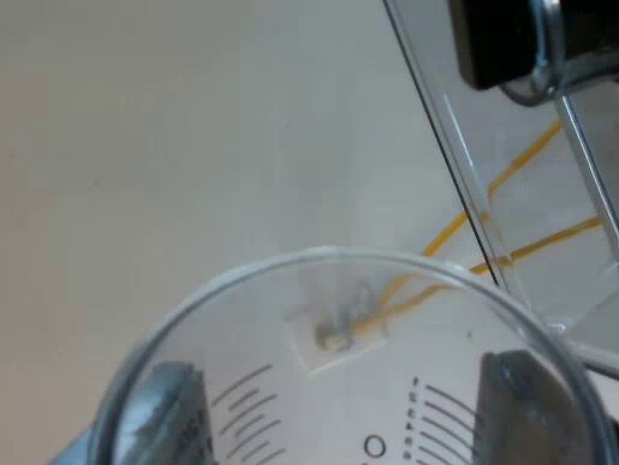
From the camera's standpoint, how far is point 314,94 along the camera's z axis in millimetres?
855

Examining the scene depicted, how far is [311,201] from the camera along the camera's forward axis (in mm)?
876

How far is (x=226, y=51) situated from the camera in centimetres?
83.5

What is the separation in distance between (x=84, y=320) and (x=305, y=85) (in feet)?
1.228

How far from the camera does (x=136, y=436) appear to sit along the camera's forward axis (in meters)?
0.090

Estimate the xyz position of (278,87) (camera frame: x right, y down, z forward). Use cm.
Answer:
(-3.6, -16.9, 85.2)

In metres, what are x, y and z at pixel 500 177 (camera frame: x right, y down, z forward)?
(0.224, -0.065, 0.851)

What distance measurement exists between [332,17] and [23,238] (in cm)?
42.7

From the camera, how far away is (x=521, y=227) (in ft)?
2.807

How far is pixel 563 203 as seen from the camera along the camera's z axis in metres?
0.847

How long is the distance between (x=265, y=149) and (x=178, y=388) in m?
0.772

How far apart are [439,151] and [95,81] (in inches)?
15.51

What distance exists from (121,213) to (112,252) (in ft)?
0.158

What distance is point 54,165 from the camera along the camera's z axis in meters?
0.812

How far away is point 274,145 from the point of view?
2.838 ft

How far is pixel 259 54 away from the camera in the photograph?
2.763ft

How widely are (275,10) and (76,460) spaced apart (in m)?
0.800

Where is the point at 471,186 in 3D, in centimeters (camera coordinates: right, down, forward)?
(19.0, -5.4, 85.1)
